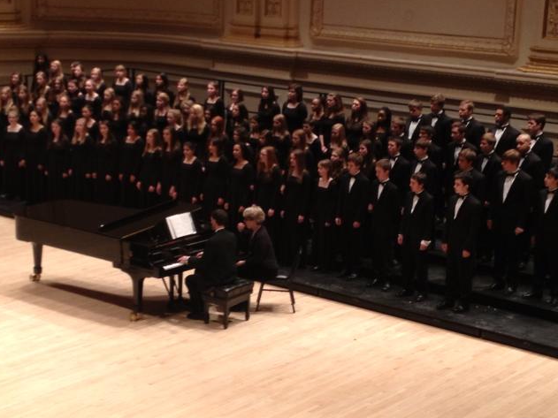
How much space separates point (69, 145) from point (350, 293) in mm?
4876

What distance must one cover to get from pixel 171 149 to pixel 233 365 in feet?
13.5

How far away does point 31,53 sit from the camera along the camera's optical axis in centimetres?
1755

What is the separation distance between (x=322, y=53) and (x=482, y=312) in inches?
260

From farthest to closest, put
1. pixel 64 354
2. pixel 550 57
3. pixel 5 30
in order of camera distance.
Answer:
pixel 5 30, pixel 550 57, pixel 64 354

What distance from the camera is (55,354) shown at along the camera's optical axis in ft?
29.1

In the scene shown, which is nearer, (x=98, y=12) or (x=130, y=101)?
(x=130, y=101)

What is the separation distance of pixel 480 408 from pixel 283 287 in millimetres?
3324

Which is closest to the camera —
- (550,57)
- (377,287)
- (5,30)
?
(377,287)

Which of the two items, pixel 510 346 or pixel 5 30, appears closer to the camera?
pixel 510 346

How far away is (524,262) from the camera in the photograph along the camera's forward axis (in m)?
10.8

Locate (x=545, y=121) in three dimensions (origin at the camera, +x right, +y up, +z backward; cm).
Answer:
(307, 101, -1163)

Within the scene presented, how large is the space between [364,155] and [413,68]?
3706 mm

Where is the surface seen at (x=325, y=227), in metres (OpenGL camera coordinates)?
(0.52, -0.21, -11.10)

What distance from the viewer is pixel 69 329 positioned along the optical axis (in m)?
9.51

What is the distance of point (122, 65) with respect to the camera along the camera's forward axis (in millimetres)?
16838

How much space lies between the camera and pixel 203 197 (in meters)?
11.8

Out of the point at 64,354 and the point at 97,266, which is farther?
the point at 97,266

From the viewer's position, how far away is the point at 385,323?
9970mm

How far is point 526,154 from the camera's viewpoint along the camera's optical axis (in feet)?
34.2

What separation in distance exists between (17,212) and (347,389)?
4.18m

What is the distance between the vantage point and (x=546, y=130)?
1269 cm

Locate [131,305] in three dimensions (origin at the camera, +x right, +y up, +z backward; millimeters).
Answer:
(-1516, -989, -10274)
